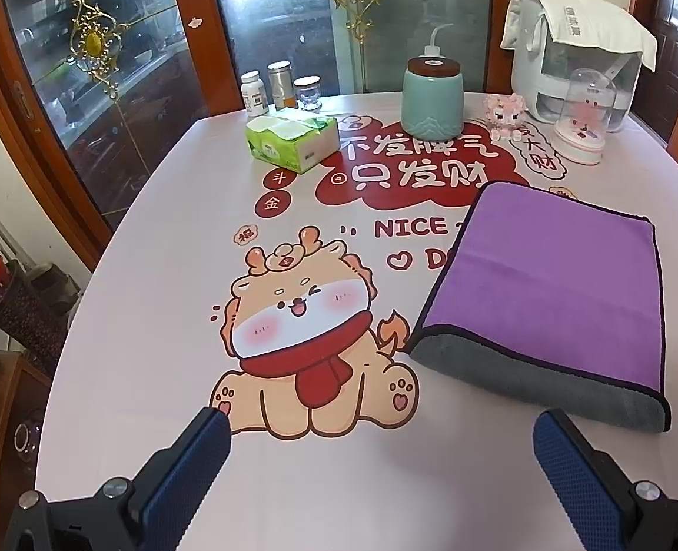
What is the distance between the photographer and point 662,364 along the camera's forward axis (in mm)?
277

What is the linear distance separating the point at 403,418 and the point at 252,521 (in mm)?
170

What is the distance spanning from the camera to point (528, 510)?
0.230m

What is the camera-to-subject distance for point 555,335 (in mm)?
328

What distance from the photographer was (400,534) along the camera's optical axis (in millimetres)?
240

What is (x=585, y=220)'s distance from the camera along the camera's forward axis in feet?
1.400

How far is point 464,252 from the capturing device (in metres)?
0.416

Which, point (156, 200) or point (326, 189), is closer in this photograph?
point (326, 189)

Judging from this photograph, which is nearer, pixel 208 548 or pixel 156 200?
pixel 208 548

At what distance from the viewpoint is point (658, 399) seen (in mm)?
240

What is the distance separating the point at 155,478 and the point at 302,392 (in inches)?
10.78

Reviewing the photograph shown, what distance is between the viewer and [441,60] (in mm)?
529

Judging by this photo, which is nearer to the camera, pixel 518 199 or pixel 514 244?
pixel 514 244

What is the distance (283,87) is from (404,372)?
657mm

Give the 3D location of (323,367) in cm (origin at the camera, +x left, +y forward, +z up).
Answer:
(1.6, 35.2, -9.0)

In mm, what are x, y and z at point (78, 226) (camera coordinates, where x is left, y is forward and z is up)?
(1000, 1117, 208)

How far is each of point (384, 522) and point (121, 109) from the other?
114.3cm

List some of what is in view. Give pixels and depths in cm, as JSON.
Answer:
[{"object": "teal canister", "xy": [434, 99], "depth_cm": 53.0}, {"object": "smooth printed tablecloth", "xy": [145, 322], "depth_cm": 42.4}]
